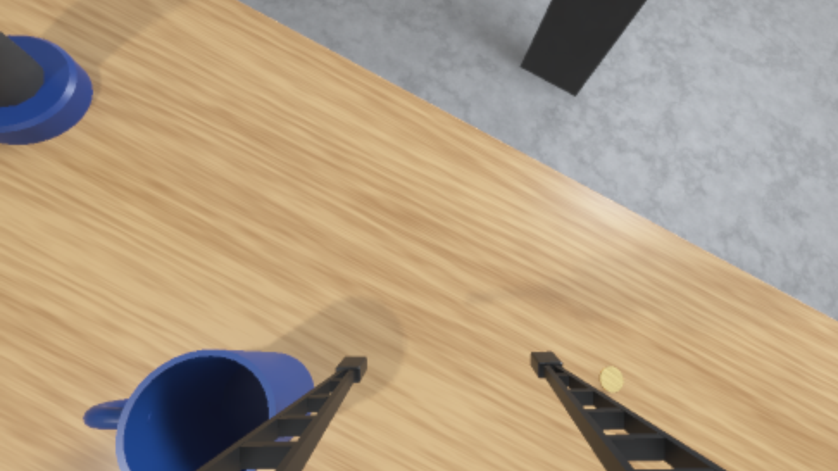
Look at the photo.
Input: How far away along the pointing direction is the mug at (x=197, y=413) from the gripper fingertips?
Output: 54 millimeters.
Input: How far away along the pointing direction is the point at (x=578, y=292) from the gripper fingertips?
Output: 161 millimeters.
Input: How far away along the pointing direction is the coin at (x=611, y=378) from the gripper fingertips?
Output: 139 millimeters.
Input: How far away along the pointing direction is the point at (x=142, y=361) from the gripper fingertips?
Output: 90 millimeters.
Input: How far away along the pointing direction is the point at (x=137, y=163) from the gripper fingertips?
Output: 135 millimeters.
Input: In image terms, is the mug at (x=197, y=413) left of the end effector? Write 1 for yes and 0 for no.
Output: 1
